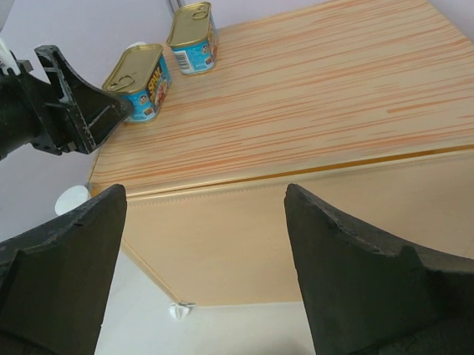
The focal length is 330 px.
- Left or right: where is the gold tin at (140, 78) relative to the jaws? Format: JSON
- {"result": "left"}
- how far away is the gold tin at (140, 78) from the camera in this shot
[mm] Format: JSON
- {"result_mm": 373}
